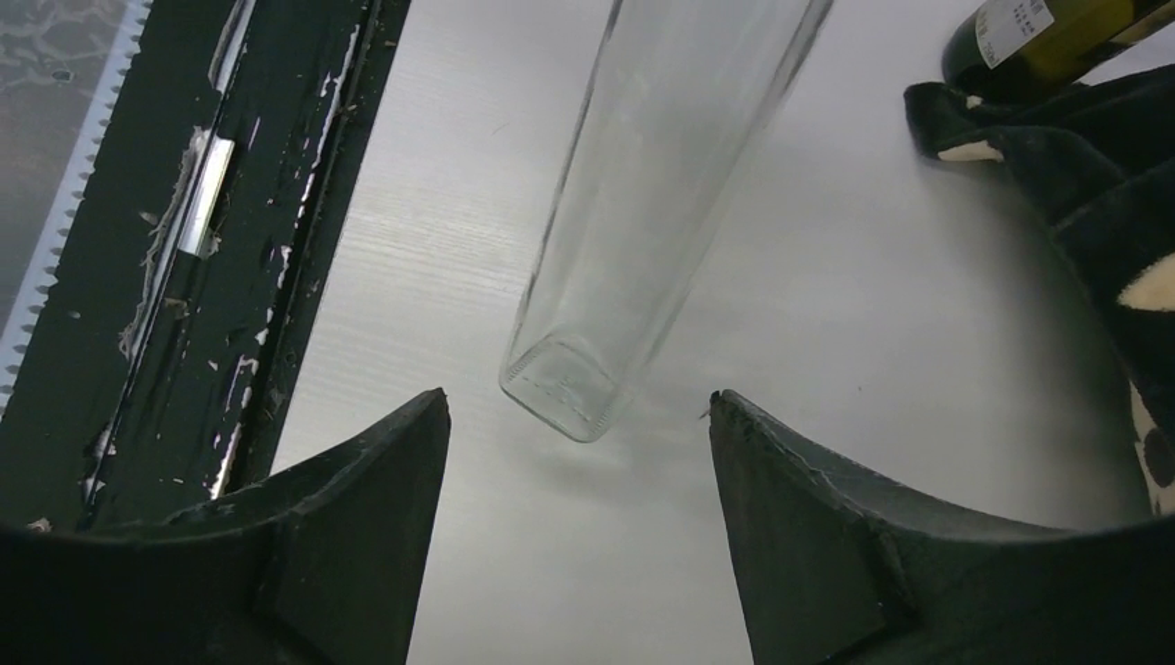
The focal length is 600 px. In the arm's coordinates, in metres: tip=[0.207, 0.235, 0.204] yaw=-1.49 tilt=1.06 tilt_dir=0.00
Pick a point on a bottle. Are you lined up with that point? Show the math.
Bottle: at (1026, 47)
Spot straight below the gripper: (530, 422)
Error right in the image ≈ 0.287 m
Error up in the image ≈ 0.220 m
Image right, in the arm's axes = (cos(yaw), sin(yaw)) = (cos(-1.49), sin(-1.49)) = (0.081, -0.997)
Image up, in the arm's axes = (-sin(yaw), cos(yaw)) = (0.997, 0.081)
Move = error right · image right + error up · image up = 0.287 · (0.081, -0.997) + 0.220 · (0.997, 0.081) = (0.243, -0.268) m
New position = tip + move = (0.207, 0.235) + (0.243, -0.268) = (0.450, -0.033) m
Length of the move = √(0.243² + (-0.268)²) = 0.362 m
Lined up (within 0.02 m)? 0.362 ≥ 0.02, so no
